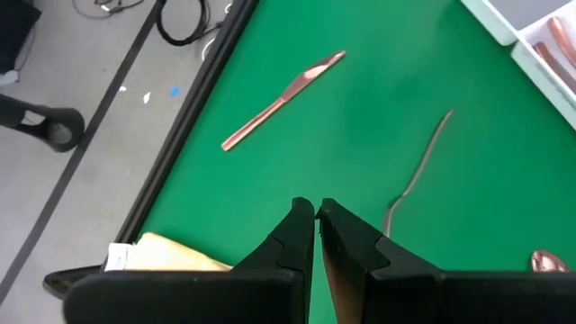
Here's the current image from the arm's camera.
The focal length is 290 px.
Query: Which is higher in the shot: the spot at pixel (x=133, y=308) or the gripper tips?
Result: The gripper tips.
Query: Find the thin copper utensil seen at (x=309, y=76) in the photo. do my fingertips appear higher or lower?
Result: Lower.
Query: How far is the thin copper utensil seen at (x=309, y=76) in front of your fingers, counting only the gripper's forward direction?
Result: 358 millimeters.
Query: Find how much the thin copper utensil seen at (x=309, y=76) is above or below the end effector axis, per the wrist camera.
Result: Up 32 millimeters.
